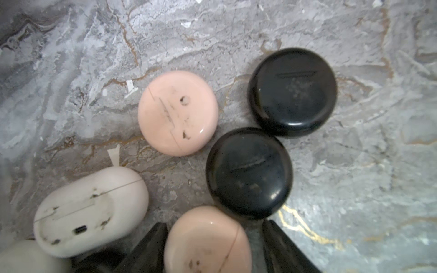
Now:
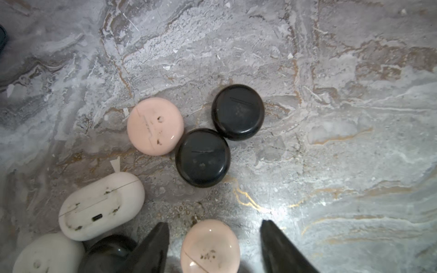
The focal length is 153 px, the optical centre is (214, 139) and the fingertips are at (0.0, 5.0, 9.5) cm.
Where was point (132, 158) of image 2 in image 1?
[135, 149]
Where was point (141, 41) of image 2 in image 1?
out of view
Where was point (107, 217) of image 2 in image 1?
[93, 232]
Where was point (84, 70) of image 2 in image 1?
[80, 29]
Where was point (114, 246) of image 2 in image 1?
[104, 271]
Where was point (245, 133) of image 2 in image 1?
[305, 127]
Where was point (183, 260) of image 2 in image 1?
out of view
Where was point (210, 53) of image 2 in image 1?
[249, 2]
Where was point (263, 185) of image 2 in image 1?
[323, 201]
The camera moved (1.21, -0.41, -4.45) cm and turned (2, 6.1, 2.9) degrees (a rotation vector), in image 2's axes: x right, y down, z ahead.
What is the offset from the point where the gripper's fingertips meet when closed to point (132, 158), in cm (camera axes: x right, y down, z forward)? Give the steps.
In image 1: (135, 149)
Lens distortion: small
With the camera's turn undone = (135, 149) rotated by (-2, -6.1, -2.9) degrees = (114, 160)
Shift in x = 114 − 132 = -18 px
Pixels from centre = 114 − 214 = -100 px
Depth = (focal length × move right − pixels from centre × move ahead) / shift = (153 × 1.21 − (-100) × (-4.45)) / (-18) = (185.13 − 445) / (-18) = -259.87 / (-18) = 14.4 cm
Right of the camera = (x − centre x) × depth / focal length = (132 − 214) × 14.4 / 153 = -7.7 cm
Down from the camera = (y − centre y) × depth / focal length = (158 − 139) × 14.4 / 153 = 1.8 cm
Offset = (right, down, depth) − fingertips = (-7.7, 1.8, 14.4) − (0.0, 5.0, 9.5) = (-7.7, -3.2, 4.9) cm
Between the fingers? no
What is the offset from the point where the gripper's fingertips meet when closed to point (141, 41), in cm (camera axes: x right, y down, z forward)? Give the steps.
In image 1: out of view, so can't triangulate
Depth ≈ 15.5 cm
Right of the camera ≈ -7.4 cm
Down from the camera ≈ -9.3 cm
Offset = (right, down, depth) − fingertips = (-7.4, -9.3, 15.5) − (0.0, 5.0, 9.5) = (-7.4, -14.3, 6.0) cm
Between the fingers? no
